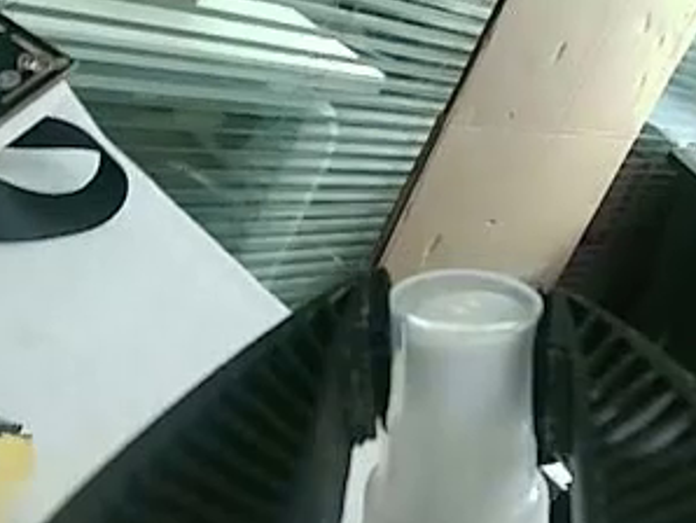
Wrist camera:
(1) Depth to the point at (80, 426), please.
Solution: roughly 47.8 cm
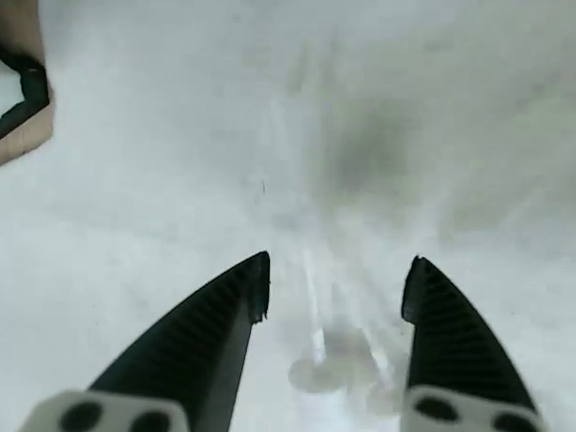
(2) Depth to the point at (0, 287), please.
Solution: roughly 21.9 cm
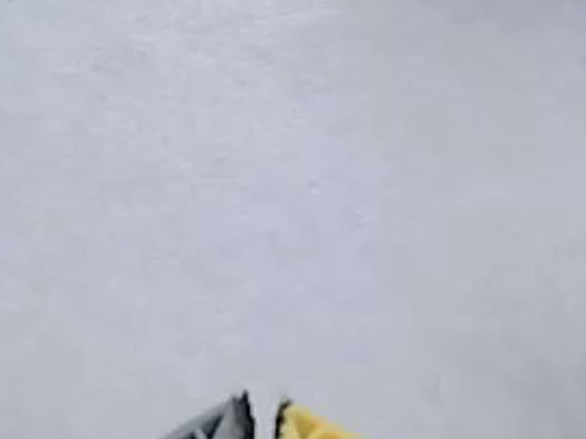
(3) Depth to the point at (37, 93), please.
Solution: roughly 35.5 cm
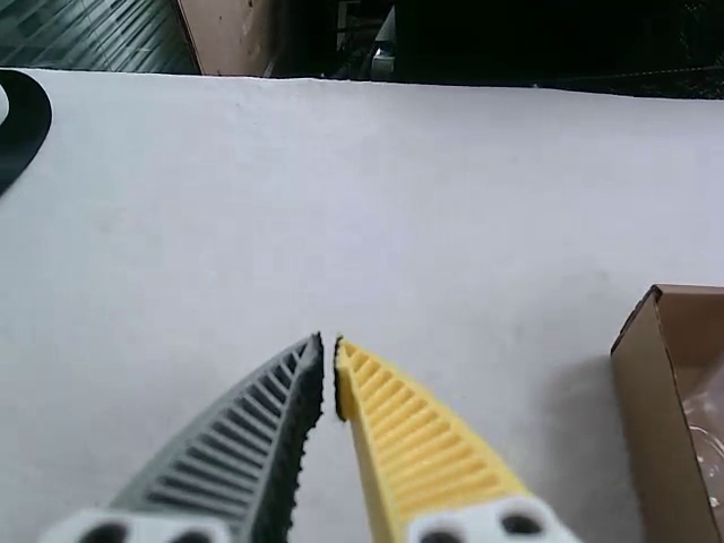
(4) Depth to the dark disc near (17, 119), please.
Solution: roughly 38.0 cm
